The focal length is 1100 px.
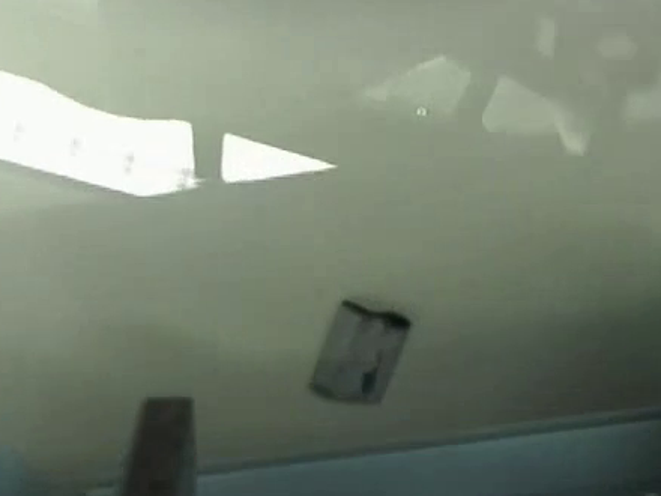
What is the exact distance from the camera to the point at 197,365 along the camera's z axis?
0.263 metres

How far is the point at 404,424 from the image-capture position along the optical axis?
0.273 meters

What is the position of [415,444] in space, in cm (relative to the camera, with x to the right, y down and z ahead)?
(2.1, 4.8, 27.1)

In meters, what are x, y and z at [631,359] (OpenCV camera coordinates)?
(0.072, 0.027, 0.267)

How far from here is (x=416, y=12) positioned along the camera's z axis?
0.746 feet

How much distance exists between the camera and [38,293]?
9.95 inches

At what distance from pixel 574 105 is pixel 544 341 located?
0.192 feet

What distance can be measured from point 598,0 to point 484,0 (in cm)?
2.3

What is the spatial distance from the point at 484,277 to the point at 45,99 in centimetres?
10.6

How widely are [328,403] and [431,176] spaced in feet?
0.209

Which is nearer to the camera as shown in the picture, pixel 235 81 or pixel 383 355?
pixel 235 81

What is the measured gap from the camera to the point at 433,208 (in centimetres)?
24.7

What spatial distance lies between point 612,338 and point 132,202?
11.7cm

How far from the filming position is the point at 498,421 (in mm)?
274

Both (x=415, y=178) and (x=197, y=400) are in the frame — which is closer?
(x=415, y=178)

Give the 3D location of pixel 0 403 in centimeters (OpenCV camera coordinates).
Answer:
(-8.1, 3.8, 26.6)

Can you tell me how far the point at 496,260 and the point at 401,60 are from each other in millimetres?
52

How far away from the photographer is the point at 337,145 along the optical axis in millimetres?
240

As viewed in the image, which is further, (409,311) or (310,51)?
(409,311)

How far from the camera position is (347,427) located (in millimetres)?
273

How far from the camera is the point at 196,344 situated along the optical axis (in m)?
0.261
